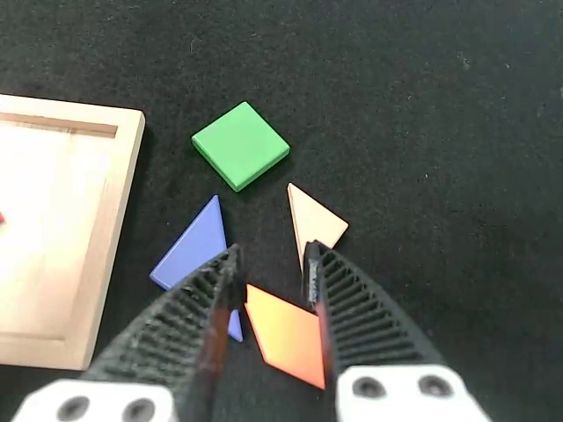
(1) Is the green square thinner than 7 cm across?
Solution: yes
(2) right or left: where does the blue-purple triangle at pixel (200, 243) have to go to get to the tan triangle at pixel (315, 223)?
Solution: right
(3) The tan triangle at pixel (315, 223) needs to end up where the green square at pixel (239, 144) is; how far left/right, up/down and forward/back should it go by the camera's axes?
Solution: left: 3.7 cm, up: 3.9 cm and forward: 0.9 cm
